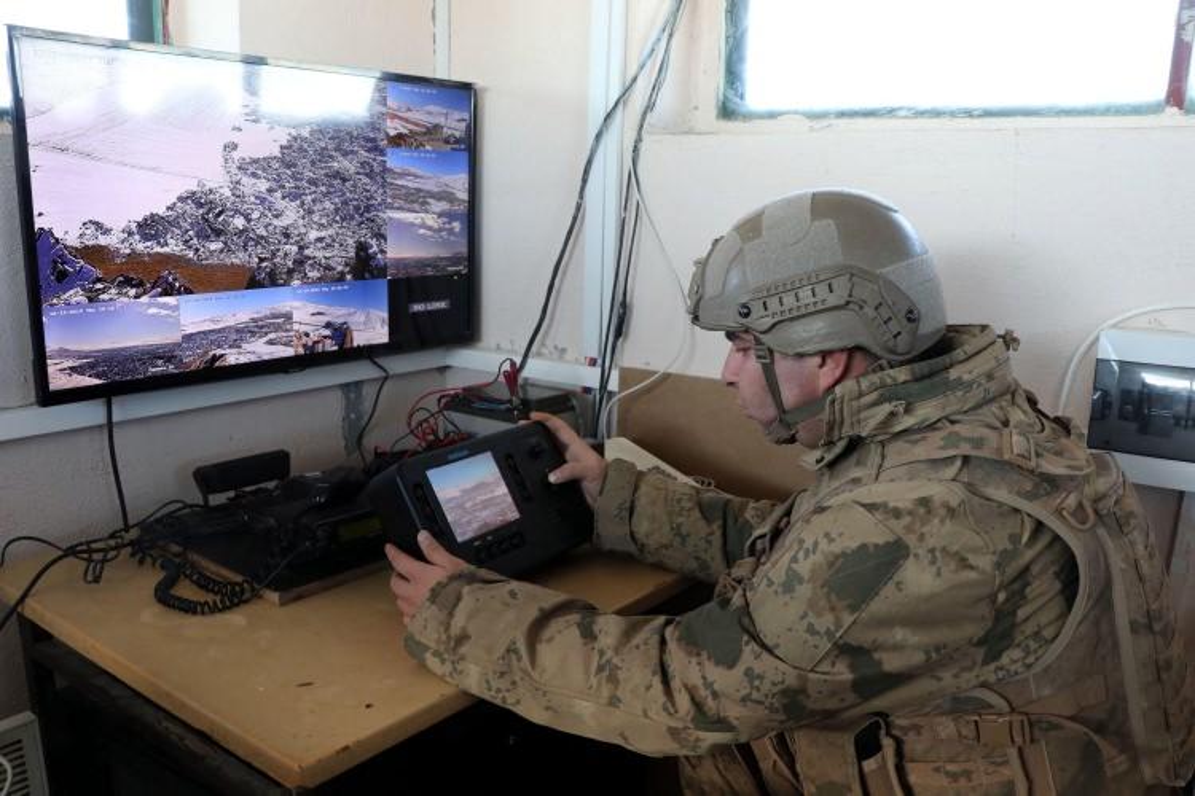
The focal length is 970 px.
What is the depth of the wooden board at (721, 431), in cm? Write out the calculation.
Edges: (637, 390), (804, 487)
Actual span ≈ 36.7 cm
Span in the image = √((804 − 637)² + (487 − 390)²) = 193 px
Distance from the camera = focal length × actual span / span in the image = 970 × 36.7 / 193 = 184.5 cm
